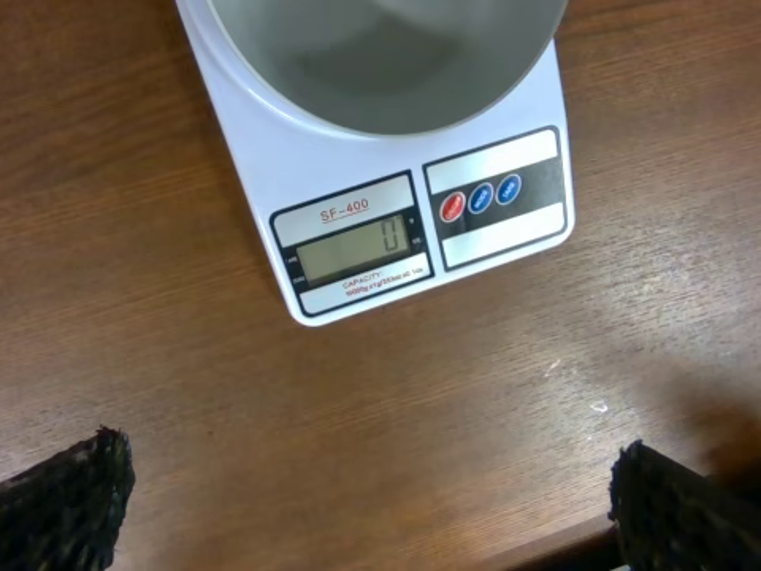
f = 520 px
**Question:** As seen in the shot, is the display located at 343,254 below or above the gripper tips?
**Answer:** The display located at 343,254 appears above the gripper tips in the shot.

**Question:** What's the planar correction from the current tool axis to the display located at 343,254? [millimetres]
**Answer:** Move the gripper 18 millimetres left and 22 millimetres down.

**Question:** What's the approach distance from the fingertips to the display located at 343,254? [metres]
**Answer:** Estimated 0.155 metres.

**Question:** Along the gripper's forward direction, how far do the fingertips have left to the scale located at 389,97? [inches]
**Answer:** 5.6 inches.

